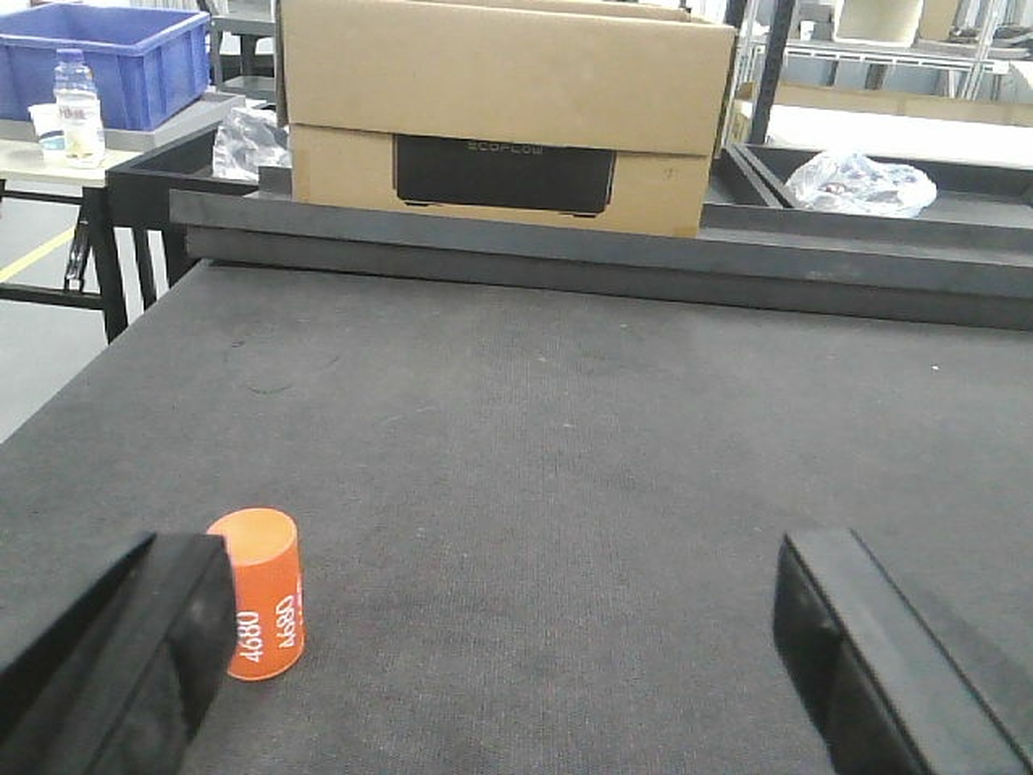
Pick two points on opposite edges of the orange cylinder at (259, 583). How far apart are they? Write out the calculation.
Real span: about 8.7 cm
Opposite edges: (249, 508), (272, 674)
Span in the image = sqrt((272 - 249)^2 + (674 - 508)^2) = 168 px
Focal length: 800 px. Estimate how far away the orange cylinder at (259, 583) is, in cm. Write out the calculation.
Depth = focal length * real span / span in the image = 800 * 8.7 / 168 = 41.4 cm
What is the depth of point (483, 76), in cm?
81.2
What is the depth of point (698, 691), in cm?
43.5
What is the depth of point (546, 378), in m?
0.723
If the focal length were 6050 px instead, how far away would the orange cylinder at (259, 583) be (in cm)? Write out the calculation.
Depth = focal length * real span / span in the image = 6050 * 8.7 / 168 = 313.3 cm
